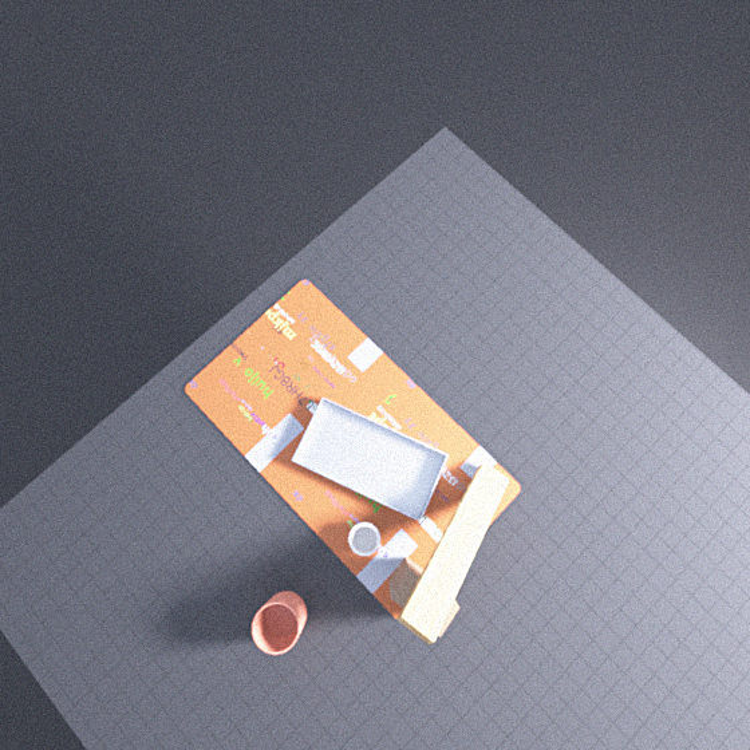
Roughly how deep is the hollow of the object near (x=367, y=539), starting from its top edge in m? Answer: 0.019
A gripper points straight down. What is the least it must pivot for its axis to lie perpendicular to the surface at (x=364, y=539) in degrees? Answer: 0
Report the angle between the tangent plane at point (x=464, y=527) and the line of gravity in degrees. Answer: 59
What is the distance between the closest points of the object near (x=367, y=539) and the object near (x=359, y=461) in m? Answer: 0.031
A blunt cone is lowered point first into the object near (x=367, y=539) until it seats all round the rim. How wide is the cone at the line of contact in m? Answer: 0.035
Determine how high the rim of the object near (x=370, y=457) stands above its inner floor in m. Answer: 0.016
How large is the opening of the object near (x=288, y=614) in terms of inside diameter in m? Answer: 0.055
